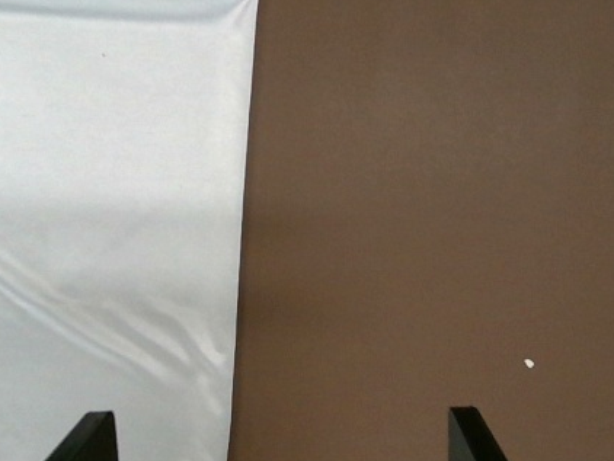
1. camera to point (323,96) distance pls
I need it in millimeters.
542mm
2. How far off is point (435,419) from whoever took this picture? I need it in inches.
23.0in
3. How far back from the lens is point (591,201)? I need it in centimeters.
54.5cm
